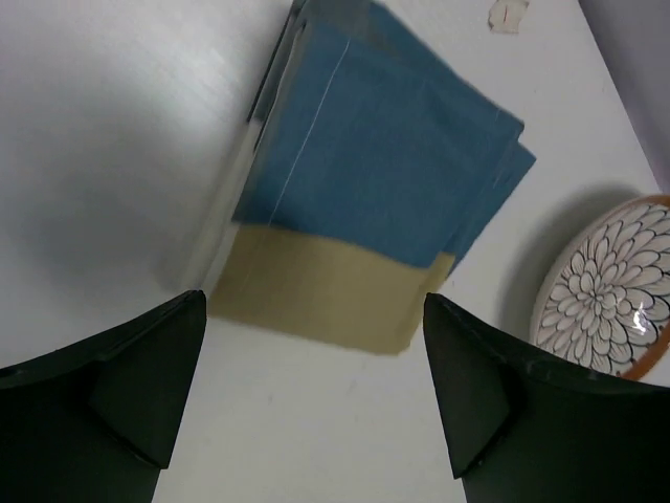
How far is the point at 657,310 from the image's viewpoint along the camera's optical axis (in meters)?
0.408

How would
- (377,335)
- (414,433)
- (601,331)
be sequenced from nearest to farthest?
1. (377,335)
2. (414,433)
3. (601,331)

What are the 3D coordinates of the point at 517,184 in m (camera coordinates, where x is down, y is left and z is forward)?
(-0.054, -0.146, 0.312)

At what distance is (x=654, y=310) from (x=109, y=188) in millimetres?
494

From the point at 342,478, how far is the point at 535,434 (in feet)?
1.063

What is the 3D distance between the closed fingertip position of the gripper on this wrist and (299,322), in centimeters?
10.7

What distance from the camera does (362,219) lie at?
0.226m

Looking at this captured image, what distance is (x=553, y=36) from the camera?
0.290m

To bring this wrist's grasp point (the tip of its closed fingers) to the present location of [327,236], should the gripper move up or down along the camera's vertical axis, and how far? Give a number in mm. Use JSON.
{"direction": "up", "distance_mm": 27}

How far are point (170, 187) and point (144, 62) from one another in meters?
0.064

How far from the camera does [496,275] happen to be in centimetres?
34.2

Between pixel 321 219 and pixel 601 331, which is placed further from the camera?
pixel 601 331

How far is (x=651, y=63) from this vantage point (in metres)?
0.303

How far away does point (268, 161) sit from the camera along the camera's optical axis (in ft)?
0.620

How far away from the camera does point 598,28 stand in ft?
0.993

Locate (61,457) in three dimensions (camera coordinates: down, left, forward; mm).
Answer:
(35, 46, 71)

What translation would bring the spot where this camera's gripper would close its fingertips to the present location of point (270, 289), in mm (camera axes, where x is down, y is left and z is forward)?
(2, 26, 78)

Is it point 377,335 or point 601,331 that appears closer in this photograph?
point 377,335

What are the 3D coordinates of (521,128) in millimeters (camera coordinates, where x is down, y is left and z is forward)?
(-75, -114, 240)

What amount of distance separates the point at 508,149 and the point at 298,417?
237 millimetres

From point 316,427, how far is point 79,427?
26.8 cm

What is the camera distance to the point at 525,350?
3.56 inches

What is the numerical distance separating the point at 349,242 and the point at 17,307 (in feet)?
0.603

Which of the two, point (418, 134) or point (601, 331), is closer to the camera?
point (418, 134)

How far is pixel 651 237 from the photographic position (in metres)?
0.378

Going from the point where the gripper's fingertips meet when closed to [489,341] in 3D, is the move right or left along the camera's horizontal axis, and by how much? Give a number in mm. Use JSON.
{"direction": "right", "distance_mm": 43}

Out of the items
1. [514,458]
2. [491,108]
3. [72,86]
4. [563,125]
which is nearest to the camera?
[514,458]
